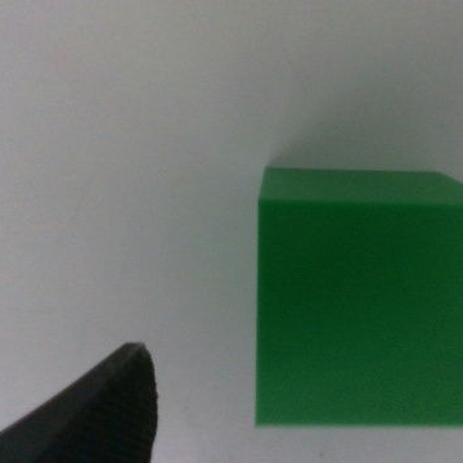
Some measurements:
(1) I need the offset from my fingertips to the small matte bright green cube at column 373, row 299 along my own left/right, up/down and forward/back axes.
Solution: right by 0.3 inches, up by 0.8 inches, forward by 0.1 inches
